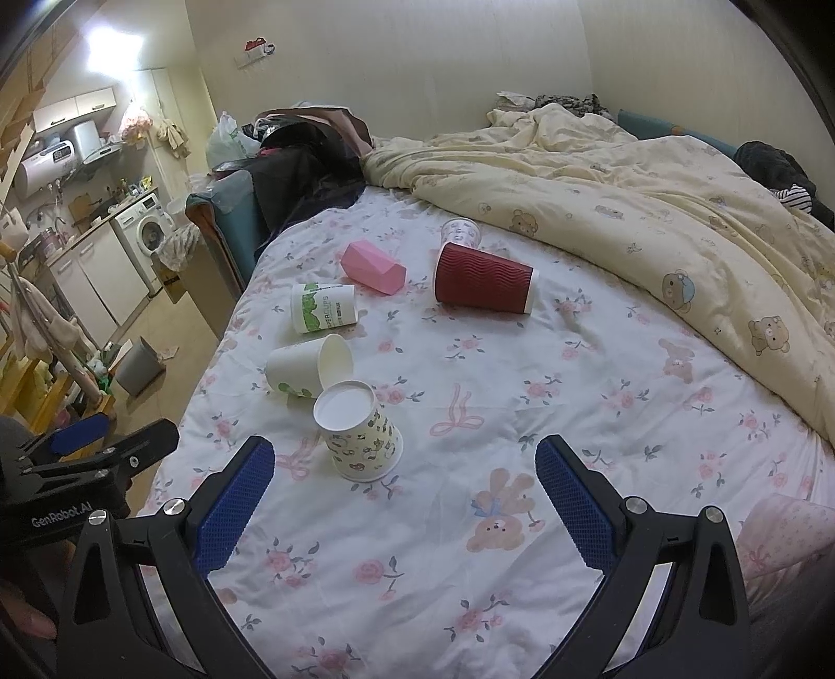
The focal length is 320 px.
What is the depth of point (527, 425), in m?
0.29
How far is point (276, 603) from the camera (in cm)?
18.4
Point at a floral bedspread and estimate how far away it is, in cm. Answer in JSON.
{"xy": [448, 566], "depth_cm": 19.8}
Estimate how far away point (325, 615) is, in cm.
17.4
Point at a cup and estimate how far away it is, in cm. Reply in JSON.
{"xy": [364, 442], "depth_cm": 24.9}
